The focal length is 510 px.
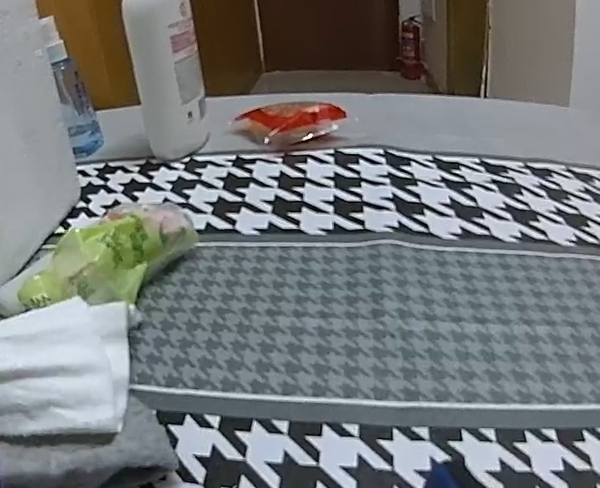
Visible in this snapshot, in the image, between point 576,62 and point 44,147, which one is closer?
point 44,147

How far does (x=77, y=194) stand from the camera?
1.071 ft

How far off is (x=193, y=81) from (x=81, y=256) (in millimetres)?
217

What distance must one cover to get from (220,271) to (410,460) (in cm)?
13.4

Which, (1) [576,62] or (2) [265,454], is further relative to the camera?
(1) [576,62]

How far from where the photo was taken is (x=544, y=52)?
51.09 inches

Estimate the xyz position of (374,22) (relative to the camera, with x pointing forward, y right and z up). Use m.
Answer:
(3.516, 0.600, 1.644)

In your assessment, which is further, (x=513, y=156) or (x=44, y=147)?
(x=513, y=156)

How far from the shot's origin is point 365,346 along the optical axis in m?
0.200

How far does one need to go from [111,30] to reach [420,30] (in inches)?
102.67

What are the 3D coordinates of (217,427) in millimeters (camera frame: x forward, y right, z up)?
(167, -28, -63)

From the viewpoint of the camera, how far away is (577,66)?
43.62 inches

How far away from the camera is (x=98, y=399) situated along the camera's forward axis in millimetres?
148

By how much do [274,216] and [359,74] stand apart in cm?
358.9

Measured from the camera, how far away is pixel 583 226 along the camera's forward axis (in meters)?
0.277

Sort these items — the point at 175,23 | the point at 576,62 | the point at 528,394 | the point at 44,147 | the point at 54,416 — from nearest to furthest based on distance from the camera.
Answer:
the point at 54,416, the point at 528,394, the point at 44,147, the point at 175,23, the point at 576,62

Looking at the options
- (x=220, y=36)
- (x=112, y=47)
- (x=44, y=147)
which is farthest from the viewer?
(x=220, y=36)

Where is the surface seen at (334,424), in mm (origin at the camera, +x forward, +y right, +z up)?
(167, 13, -61)

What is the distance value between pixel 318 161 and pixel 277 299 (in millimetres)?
155

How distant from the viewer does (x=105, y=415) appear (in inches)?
5.73

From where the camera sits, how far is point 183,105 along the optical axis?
0.365 metres

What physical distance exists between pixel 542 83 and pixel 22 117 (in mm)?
1471

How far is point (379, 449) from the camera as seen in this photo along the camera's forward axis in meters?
0.157
